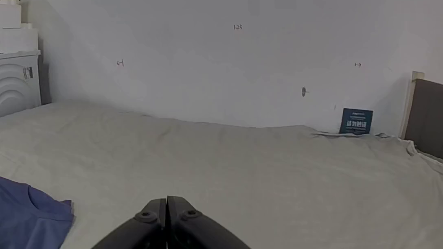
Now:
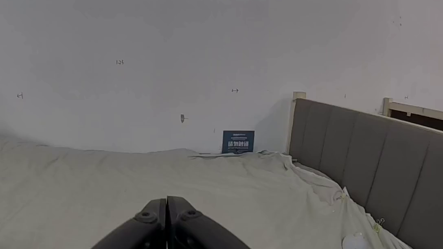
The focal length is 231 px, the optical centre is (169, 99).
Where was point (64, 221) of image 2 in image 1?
[204, 208]
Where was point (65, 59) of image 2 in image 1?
[174, 23]
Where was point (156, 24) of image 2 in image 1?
out of view
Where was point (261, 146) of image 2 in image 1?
[378, 128]
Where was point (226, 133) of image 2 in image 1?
[345, 111]
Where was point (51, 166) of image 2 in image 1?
[166, 139]
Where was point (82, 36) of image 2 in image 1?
out of view
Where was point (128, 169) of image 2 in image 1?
[254, 144]
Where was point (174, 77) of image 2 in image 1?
[297, 46]
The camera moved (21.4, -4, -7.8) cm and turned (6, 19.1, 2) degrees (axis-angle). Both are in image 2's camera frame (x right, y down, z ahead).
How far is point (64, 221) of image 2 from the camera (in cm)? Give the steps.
Same point in image 1: (204, 208)
Lens distortion: too large to triangulate
Depth ~ 52.6 cm
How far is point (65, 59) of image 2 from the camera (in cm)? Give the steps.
Same point in image 1: (174, 23)
Lens distortion: too large to triangulate
Depth ~ 119.4 cm
